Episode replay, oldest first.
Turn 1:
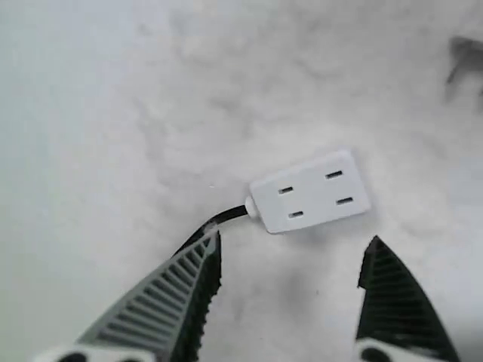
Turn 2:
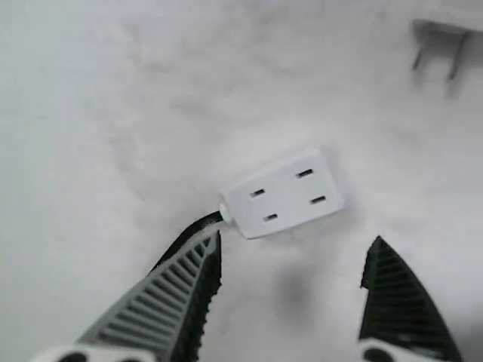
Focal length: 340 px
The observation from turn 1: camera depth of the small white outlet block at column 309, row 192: 14.2cm
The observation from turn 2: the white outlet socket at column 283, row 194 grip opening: 2.7cm
